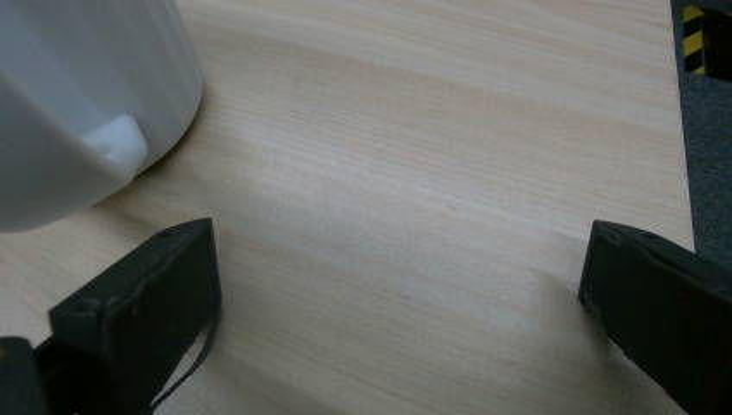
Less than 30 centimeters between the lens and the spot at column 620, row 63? Yes
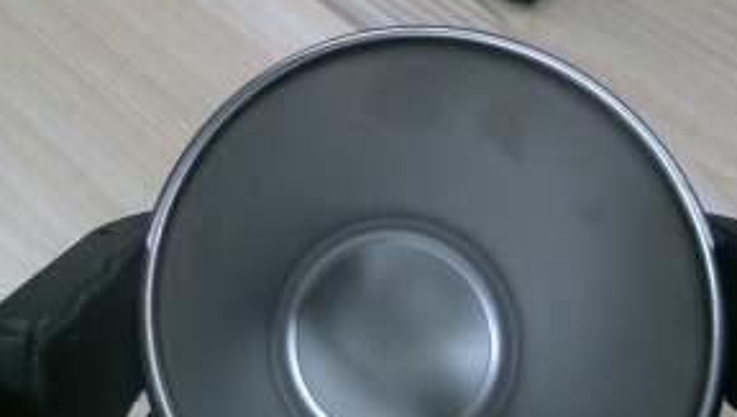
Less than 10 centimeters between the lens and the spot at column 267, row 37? No
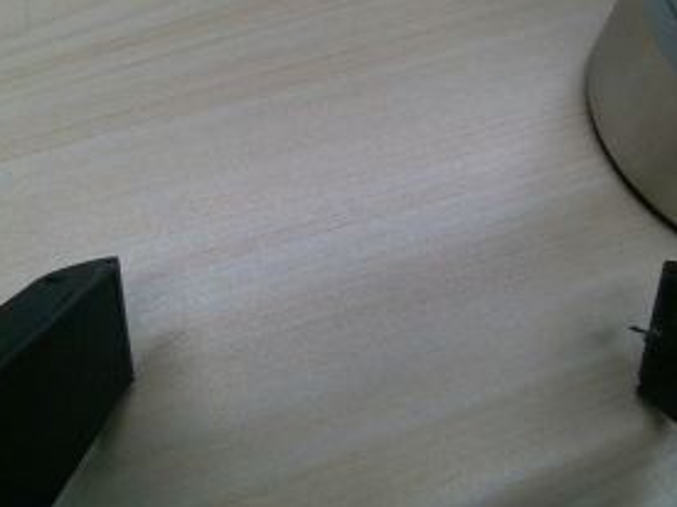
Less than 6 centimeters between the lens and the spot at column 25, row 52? No
